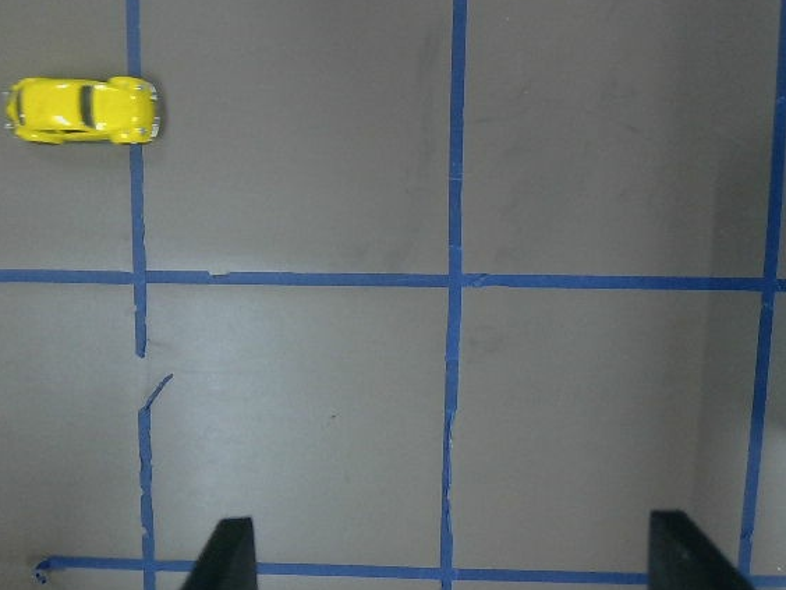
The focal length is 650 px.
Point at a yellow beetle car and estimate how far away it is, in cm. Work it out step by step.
Pixel: (49, 109)
Opposite edges: (6, 110), (156, 110)
Apparent size = 156 - 6 = 150 px
Physical size: about 11.1 cm
Depth = focal length * physical size / apparent size = 650 * 11.1 / 150 = 48.1 cm
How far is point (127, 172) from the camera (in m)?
0.501
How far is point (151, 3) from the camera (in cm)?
48.4
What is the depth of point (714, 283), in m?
0.494
